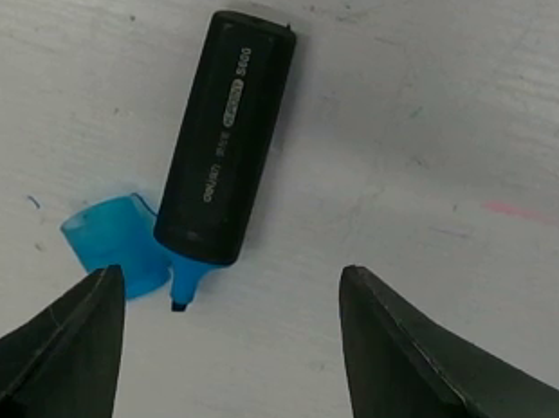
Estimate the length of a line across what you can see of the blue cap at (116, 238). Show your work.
Actual size ≈ 3.3 cm
Endpoints: (99, 204), (144, 294)
Apparent size = √((144 - 99)² + (294 - 204)²) = 101 px
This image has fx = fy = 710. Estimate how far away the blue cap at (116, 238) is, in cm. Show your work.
Depth = focal length × actual size / apparent size = 710 × 3.3 / 101 = 23.2 cm
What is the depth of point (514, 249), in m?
0.206
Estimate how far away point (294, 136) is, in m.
0.209
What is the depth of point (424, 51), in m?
0.190
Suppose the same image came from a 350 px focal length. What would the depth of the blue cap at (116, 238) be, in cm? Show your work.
Depth = focal length × actual size / apparent size = 350 × 3.3 / 101 = 11.4 cm
